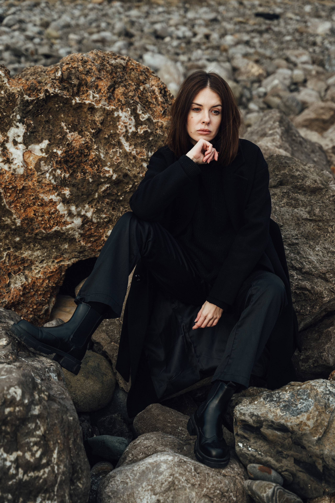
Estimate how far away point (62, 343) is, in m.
2.617
